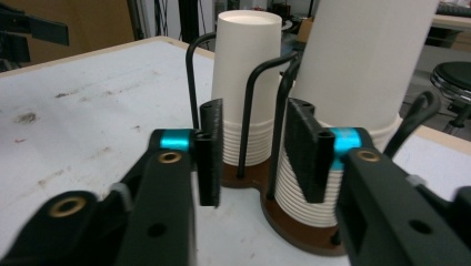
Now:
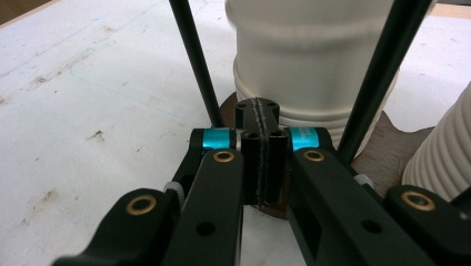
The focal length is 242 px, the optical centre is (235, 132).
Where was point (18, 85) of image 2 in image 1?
[95, 93]
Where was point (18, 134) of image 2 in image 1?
[93, 118]
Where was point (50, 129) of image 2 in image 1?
[111, 119]
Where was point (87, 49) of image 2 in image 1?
[139, 81]
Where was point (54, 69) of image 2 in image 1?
[118, 88]
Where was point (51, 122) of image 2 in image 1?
[112, 116]
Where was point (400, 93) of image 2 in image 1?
hidden
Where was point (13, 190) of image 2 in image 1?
[88, 143]
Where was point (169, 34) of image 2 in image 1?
hidden
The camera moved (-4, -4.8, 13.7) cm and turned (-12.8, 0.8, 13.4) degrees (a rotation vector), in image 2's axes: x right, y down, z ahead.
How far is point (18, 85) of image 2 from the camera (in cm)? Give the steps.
In image 1: (95, 93)
Lens distortion: small
With the camera's turn undone = (95, 93) rotated by (12.8, -0.8, -13.4) degrees = (72, 71)
Parallax in x = 72 − 18 = 54 px
Pixels from centre = 72 − 235 = -163 px
Depth = (focal length × move right − pixels from centre × move ahead) ÷ parallax = (242 × (-4) − (-163) × 13.7) ÷ 54 = (-968 − (-2233.1)) ÷ 54 = 1265.1 ÷ 54 = 23.4 cm
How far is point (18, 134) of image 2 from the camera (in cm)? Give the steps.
In image 1: (93, 118)
Lens distortion: small
With the camera's turn undone = (93, 118) rotated by (12.8, -0.8, -13.4) degrees = (79, 98)
Parallax in x = 79 − 18 = 61 px
Pixels from centre = 79 − 235 = -156 px
Depth = (focal length × move right − pixels from centre × move ahead) ÷ parallax = (242 × (-4) − (-156) × 13.7) ÷ 61 = (-968 − (-2137.2)) ÷ 61 = 1169.2 ÷ 61 = 19.2 cm
